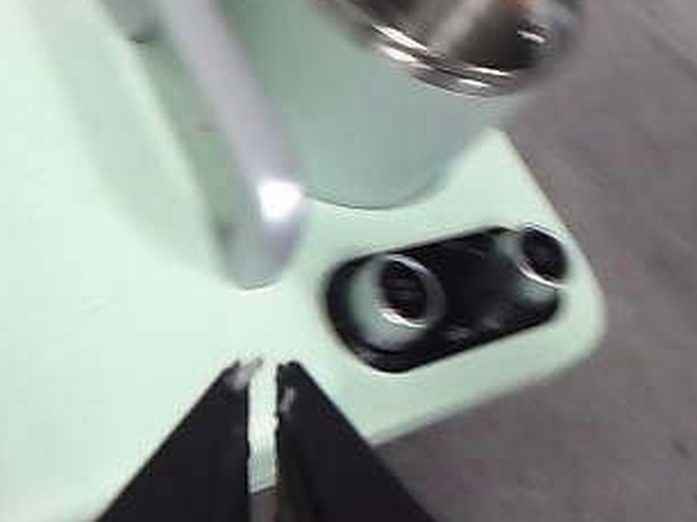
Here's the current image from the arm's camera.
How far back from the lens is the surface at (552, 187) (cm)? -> around 61.6 centimeters
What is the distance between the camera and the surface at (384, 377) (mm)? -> around 397 millimeters
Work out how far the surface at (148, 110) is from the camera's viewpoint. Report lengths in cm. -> around 36.8 centimeters
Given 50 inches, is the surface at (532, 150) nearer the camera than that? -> yes
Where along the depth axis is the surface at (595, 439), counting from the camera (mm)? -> around 521 millimeters
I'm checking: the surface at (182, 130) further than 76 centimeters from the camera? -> no
